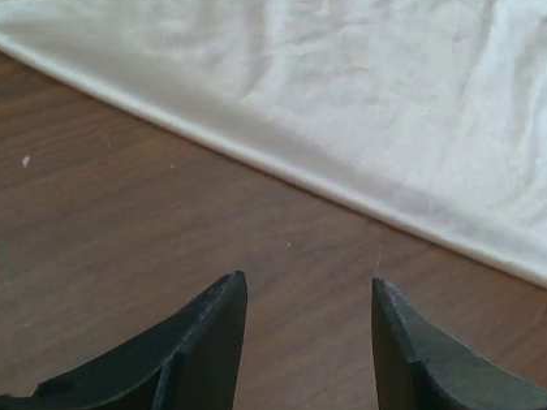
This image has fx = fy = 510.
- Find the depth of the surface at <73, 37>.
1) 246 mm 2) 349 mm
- 2
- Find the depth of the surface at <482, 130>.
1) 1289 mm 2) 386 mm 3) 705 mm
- 2
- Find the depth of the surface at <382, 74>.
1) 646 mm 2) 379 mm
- 2
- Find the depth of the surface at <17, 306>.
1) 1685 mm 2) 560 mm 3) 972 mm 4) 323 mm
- 4
